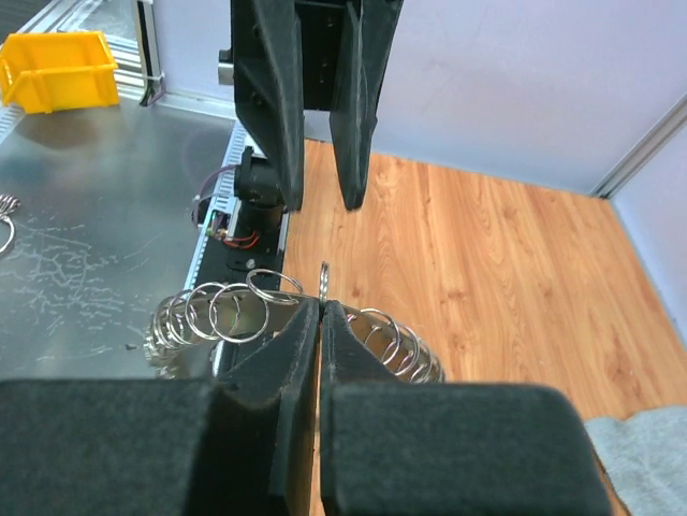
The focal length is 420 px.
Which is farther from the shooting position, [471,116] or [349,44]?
[471,116]

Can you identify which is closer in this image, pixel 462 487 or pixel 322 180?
pixel 462 487

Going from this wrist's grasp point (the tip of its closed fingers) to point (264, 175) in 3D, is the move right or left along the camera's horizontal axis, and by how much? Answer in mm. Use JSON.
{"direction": "left", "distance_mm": 93}

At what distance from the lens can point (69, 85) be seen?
69.2 centimetres

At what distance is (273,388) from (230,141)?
2.520 ft

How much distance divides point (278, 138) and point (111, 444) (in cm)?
15.5

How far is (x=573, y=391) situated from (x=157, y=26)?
91.1 cm

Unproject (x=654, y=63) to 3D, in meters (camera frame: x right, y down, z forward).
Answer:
(0.573, -0.349, 0.755)

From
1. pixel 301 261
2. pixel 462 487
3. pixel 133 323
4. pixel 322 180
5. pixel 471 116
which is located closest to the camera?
pixel 462 487

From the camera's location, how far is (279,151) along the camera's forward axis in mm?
171

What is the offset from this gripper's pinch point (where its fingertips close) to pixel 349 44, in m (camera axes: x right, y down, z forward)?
(0.010, -0.104, 0.018)

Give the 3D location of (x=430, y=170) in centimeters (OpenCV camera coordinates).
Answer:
(18.7, -17.5, 86.3)

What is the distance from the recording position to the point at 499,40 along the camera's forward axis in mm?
732

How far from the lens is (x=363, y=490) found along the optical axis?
0.029 m

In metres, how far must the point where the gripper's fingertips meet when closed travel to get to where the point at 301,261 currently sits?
0.505

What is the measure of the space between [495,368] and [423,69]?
0.545m

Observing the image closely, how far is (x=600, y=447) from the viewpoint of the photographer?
1.837 feet

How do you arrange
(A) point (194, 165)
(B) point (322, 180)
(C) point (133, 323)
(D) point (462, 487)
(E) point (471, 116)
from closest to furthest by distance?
(D) point (462, 487) → (C) point (133, 323) → (A) point (194, 165) → (B) point (322, 180) → (E) point (471, 116)

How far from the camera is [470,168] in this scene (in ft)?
3.136

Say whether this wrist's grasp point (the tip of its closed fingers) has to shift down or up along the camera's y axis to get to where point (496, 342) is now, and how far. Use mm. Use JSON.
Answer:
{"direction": "down", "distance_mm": 115}

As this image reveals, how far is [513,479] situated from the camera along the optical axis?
0.096 ft

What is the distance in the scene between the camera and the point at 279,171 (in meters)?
0.169

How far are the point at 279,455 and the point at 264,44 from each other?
0.464ft

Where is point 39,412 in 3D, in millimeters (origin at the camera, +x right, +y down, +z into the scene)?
(-23, 12, 32)

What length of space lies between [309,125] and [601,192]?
70.3 cm

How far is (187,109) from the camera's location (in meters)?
0.810

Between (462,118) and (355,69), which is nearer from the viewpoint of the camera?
(355,69)
